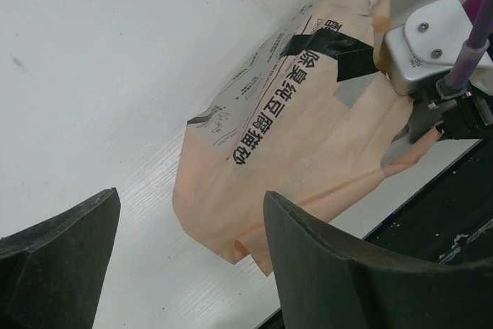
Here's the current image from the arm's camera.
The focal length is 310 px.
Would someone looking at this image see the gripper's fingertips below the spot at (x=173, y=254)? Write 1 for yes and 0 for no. 0
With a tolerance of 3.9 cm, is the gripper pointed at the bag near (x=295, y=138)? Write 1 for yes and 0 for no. 0
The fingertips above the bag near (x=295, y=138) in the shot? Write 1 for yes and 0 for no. 0
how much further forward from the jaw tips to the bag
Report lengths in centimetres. 5.6
